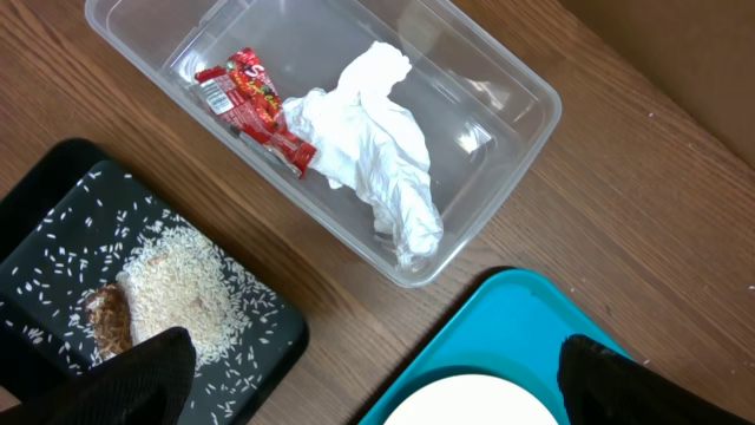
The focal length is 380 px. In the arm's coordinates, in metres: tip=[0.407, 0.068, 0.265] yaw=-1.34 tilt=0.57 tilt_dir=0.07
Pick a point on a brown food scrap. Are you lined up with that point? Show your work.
Brown food scrap: pixel (109, 314)
Where the gripper would land: (348, 280)
Offset right in the picture ≈ -0.204 m
Offset up in the picture ≈ -0.030 m
Picture right, in the arm's axes = (cos(yaw), sin(yaw)) = (cos(-1.34), sin(-1.34)) = (0.229, -0.973)
Picture up, in the arm's axes = (-sin(yaw), cos(yaw)) = (0.973, 0.229)
Move = offset right · picture right + offset up · picture up = -0.204 · (0.229, -0.973) + (-0.030) · (0.973, 0.229) = (-0.076, 0.192) m
Target = tip + move = (0.407, 0.068) + (-0.076, 0.192) = (0.331, 0.260) m
Length of the move = √((-0.076)² + 0.192²) = 0.206 m
Lined up (within 0.02 m)? 0.206 ≥ 0.02, so no
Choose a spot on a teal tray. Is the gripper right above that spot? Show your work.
Teal tray: pixel (507, 331)
Where the gripper would land: (348, 280)
Offset right in the picture ≈ 0.155 m
Offset up in the picture ≈ -0.049 m
Picture right, in the arm's axes = (cos(yaw), sin(yaw)) = (cos(-1.34), sin(-1.34)) = (0.229, -0.973)
Picture up, in the arm's axes = (-sin(yaw), cos(yaw)) = (0.973, 0.229)
Move = offset right · picture right + offset up · picture up = 0.155 · (0.229, -0.973) + (-0.049) · (0.973, 0.229) = (-0.012, -0.162) m
Target = tip + move = (0.407, 0.068) + (-0.012, -0.162) = (0.395, -0.094) m
Length of the move = √((-0.012)² + (-0.162)²) = 0.162 m
Lined up (within 0.02 m)? 0.162 ≥ 0.02, so no
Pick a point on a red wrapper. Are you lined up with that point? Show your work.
Red wrapper: pixel (242, 98)
Where the gripper would land: (348, 280)
Offset right in the picture ≈ -0.101 m
Offset up in the picture ≈ 0.164 m
Picture right, in the arm's axes = (cos(yaw), sin(yaw)) = (cos(-1.34), sin(-1.34)) = (0.229, -0.973)
Picture up, in the arm's axes = (-sin(yaw), cos(yaw)) = (0.973, 0.229)
Move = offset right · picture right + offset up · picture up = -0.101 · (0.229, -0.973) + 0.164 · (0.973, 0.229) = (0.136, 0.136) m
Target = tip + move = (0.407, 0.068) + (0.136, 0.136) = (0.543, 0.204) m
Length of the move = √(0.136² + 0.136²) = 0.192 m
Lined up (within 0.02 m)? 0.192 ≥ 0.02, so no
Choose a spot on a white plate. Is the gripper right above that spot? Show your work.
White plate: pixel (465, 399)
Where the gripper would land: (348, 280)
Offset right in the picture ≈ 0.111 m
Offset up in the picture ≈ -0.110 m
Picture right, in the arm's axes = (cos(yaw), sin(yaw)) = (cos(-1.34), sin(-1.34)) = (0.229, -0.973)
Picture up, in the arm's axes = (-sin(yaw), cos(yaw)) = (0.973, 0.229)
Move = offset right · picture right + offset up · picture up = 0.111 · (0.229, -0.973) + (-0.110) · (0.973, 0.229) = (-0.082, -0.133) m
Target = tip + move = (0.407, 0.068) + (-0.082, -0.133) = (0.325, -0.065) m
Length of the move = √((-0.082)² + (-0.133)²) = 0.156 m
Lined up (within 0.02 m)? 0.156 ≥ 0.02, so no
